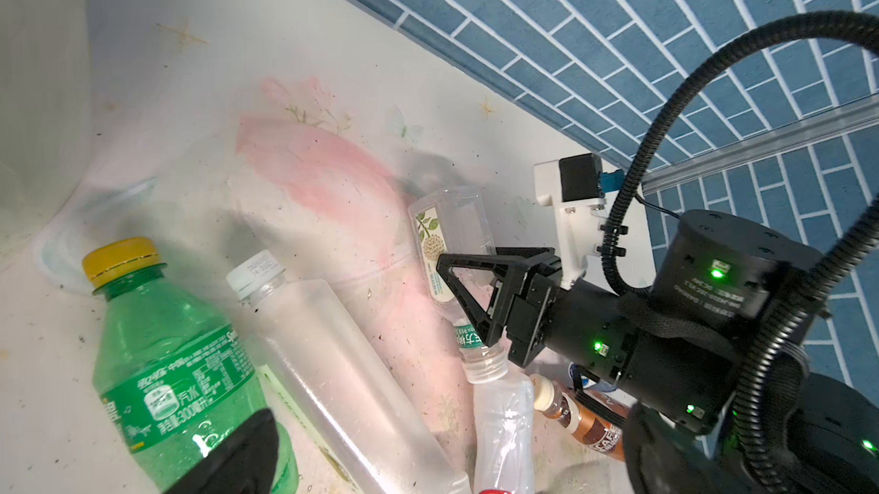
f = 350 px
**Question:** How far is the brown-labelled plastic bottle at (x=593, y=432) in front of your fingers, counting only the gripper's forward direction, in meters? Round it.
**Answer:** 0.19

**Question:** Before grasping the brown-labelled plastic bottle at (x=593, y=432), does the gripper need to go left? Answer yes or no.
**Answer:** no

